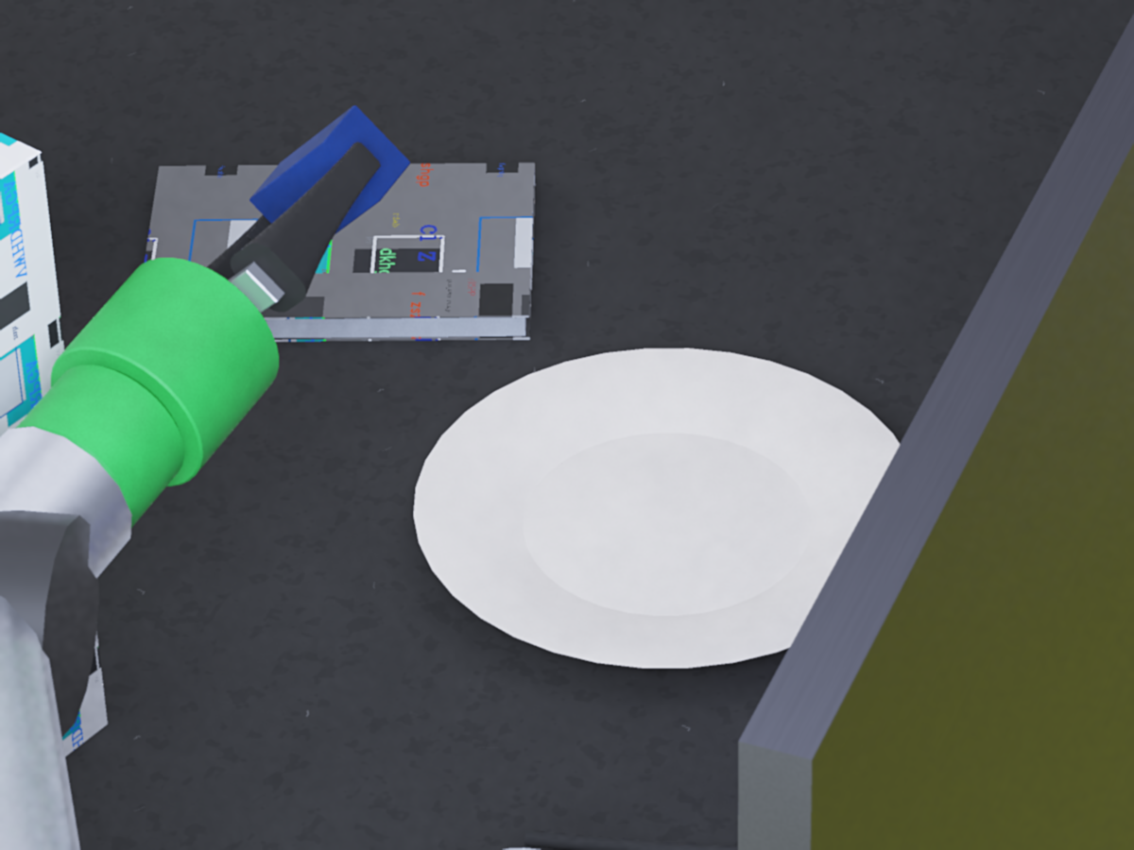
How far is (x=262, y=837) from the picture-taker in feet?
5.778

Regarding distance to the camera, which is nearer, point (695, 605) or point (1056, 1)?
point (695, 605)

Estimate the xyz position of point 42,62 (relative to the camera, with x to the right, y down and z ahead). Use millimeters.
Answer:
(-263, -182, 2209)

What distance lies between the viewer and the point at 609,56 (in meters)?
2.203

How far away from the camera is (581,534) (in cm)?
190.1

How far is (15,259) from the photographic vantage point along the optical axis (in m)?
1.651

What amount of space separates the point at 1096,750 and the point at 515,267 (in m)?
0.602

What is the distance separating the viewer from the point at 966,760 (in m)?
1.305

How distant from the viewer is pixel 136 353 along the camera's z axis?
161.8 cm

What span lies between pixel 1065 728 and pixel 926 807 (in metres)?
0.186

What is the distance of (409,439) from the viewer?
196.2 cm

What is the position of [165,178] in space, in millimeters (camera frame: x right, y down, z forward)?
(-192, -118, 2102)

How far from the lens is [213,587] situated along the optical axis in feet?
6.181

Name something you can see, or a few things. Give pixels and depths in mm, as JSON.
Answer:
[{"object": "plate", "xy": [650, 504], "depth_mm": 1915}]

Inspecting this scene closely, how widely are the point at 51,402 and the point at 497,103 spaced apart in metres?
0.599

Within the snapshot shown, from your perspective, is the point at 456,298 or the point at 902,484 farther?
the point at 456,298

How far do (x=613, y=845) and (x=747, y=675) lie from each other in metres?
0.121

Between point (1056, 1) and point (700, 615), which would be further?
point (1056, 1)
